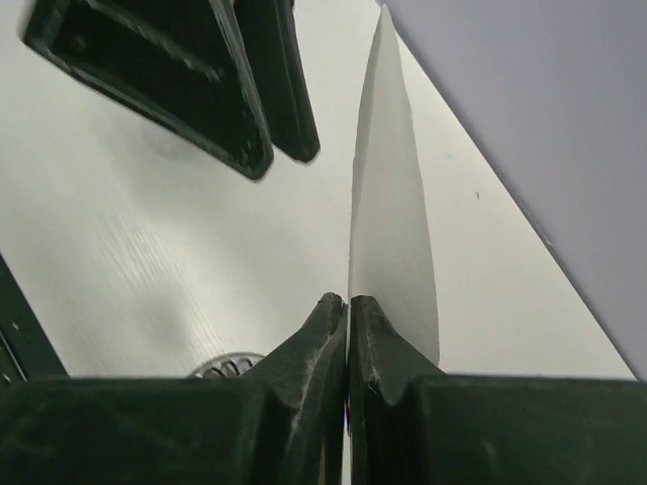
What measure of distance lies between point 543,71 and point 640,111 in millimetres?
153

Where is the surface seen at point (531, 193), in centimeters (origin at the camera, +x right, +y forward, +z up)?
(37.1, 75.0, 8.8)

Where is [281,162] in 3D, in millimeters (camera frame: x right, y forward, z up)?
(-58, 618, 113)

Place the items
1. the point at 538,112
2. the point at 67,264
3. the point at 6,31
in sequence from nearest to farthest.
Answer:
the point at 67,264
the point at 6,31
the point at 538,112

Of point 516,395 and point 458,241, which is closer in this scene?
point 516,395

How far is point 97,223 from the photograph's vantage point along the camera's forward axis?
506 mm

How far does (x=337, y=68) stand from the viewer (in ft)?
2.36

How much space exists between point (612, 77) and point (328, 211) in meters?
0.44

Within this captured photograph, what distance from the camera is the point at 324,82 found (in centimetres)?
69.8

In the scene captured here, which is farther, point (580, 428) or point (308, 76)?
point (308, 76)

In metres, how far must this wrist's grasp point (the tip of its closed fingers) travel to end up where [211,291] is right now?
0.40

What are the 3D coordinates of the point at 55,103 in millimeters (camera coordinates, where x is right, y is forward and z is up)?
(-319, 539, 166)

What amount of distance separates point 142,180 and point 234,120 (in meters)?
0.43

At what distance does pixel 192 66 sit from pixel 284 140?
0.08 metres

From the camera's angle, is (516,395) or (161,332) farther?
(161,332)

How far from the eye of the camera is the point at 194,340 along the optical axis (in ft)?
1.63

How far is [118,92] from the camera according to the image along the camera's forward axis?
153mm

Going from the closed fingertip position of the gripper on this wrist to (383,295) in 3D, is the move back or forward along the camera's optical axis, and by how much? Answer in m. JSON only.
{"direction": "back", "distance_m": 0.030}

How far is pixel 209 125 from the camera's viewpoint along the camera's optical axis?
0.519 ft

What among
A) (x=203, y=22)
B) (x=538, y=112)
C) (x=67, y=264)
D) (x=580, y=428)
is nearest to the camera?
(x=580, y=428)

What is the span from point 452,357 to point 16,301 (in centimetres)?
52.0

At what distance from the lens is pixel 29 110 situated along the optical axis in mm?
526

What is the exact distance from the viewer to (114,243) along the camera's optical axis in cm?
50.5

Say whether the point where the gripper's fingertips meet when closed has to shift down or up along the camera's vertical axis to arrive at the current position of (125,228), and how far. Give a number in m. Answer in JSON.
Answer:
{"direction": "up", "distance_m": 0.033}

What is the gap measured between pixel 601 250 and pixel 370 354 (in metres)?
0.76

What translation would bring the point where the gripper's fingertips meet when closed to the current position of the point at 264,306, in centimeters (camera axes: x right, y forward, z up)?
(-8.0, 38.9, -6.0)

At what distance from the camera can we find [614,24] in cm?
54.8
